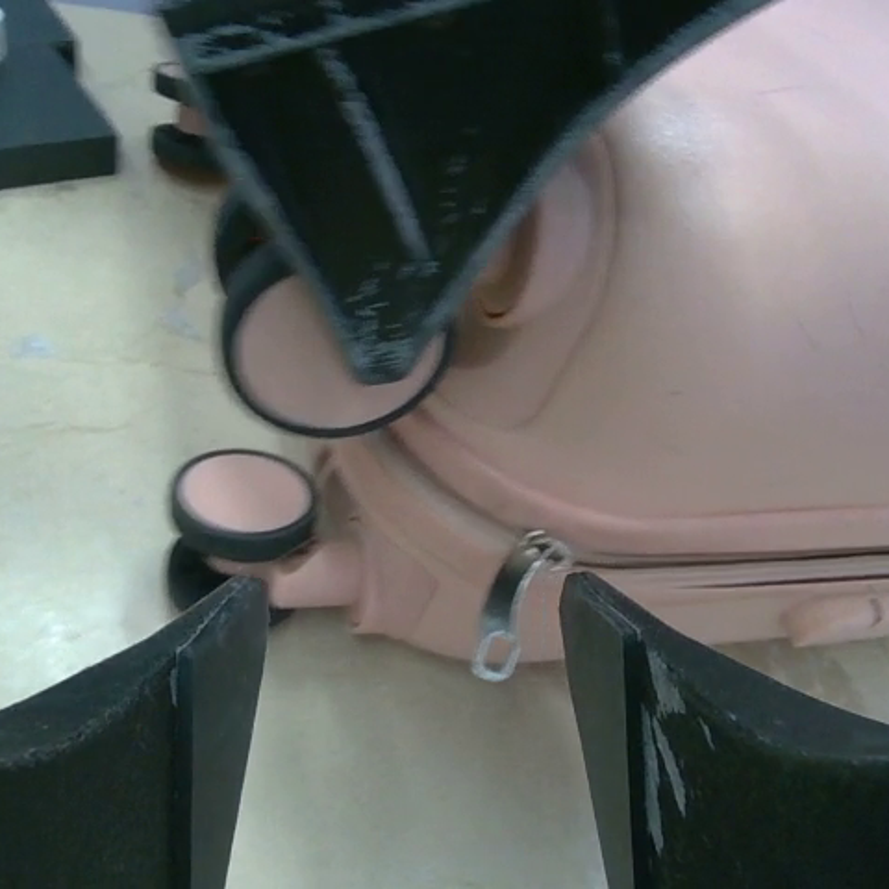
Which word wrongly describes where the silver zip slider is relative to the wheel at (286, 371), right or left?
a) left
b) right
a)
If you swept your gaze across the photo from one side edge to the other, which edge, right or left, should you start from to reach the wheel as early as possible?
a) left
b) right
a)
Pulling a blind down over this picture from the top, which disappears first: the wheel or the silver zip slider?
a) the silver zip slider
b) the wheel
b)
